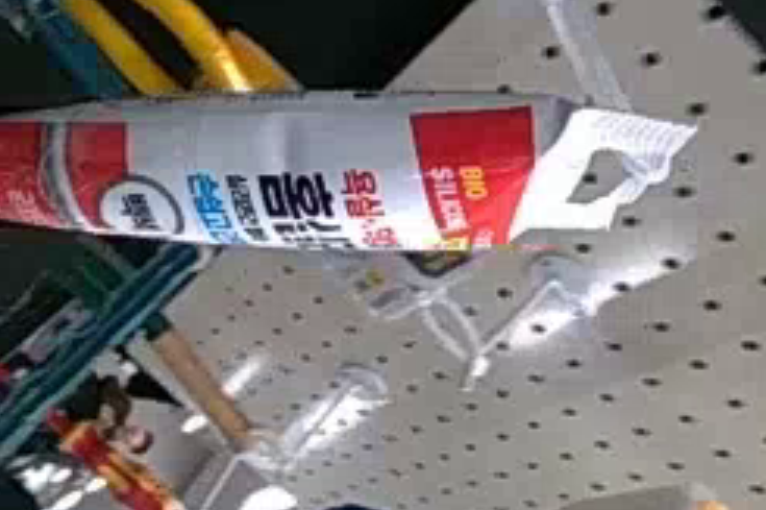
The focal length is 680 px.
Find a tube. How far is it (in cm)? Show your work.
Position in the image: (276, 170)
Endpoints: (287, 95), (287, 245)
Size in the image = 245 - 95 = 150 px
Physical size ~ 2.2 cm
Depth = focal length * physical size / size in the image = 680 * 2.2 / 150 = 10.0 cm
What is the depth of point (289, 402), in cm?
53.0
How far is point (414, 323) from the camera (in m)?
0.422
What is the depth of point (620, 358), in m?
0.366
